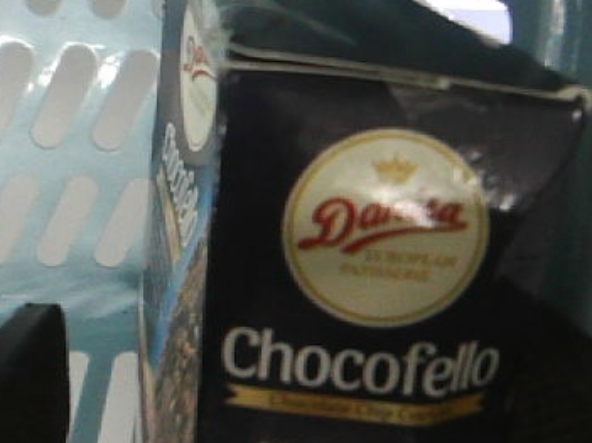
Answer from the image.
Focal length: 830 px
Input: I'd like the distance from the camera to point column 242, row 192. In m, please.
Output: Its depth is about 0.089 metres.
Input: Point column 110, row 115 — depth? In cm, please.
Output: 24.7 centimetres, roughly.
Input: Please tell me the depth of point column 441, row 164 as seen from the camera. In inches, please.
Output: It's about 3.5 inches away.
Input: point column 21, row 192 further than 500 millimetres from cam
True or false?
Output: False
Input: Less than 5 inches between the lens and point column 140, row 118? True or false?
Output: False
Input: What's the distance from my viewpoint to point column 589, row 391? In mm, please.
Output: 93 millimetres, roughly.
